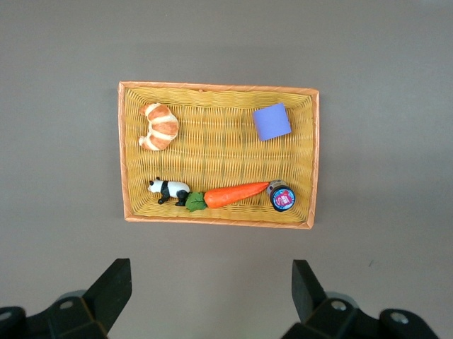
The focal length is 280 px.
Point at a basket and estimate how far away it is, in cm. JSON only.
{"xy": [217, 151], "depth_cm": 61.1}
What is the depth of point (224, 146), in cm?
61.0
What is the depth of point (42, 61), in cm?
59.1
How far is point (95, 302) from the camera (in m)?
0.115
